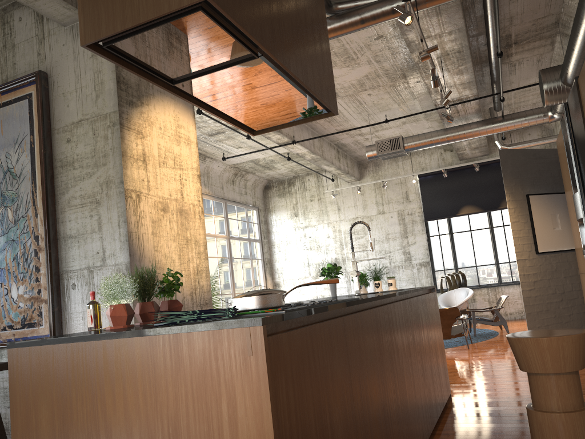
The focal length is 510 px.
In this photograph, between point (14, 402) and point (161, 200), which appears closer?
point (14, 402)

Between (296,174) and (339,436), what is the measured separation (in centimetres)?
1473

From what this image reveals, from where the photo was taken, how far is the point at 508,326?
1229 cm

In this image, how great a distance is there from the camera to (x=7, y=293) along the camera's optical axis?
19.3 ft

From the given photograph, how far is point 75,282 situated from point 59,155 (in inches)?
57.8

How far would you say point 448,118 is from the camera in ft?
24.6

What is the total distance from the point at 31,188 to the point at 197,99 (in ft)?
12.3

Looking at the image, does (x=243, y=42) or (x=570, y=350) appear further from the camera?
(x=570, y=350)

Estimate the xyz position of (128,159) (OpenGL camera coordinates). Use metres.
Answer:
(-1.78, 0.83, -5.50)

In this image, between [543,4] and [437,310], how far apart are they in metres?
5.32

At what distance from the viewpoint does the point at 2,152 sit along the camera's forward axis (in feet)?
19.9

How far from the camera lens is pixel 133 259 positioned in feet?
17.5

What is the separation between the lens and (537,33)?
8617 millimetres

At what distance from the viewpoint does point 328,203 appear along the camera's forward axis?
1632 cm

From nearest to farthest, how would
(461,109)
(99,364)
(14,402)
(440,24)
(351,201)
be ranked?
1. (99,364)
2. (14,402)
3. (440,24)
4. (461,109)
5. (351,201)

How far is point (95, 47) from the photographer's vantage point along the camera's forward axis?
2.29m

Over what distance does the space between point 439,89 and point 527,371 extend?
494cm

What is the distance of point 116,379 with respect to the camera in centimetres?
195

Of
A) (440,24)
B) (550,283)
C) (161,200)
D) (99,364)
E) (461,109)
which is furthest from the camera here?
(461,109)

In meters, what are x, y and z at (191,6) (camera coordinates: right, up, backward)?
(-0.41, 0.93, -2.06)

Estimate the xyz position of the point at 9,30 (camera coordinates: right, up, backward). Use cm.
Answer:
(-349, 253, -624)

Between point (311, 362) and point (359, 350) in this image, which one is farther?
point (359, 350)

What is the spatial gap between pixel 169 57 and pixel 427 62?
6.31 metres
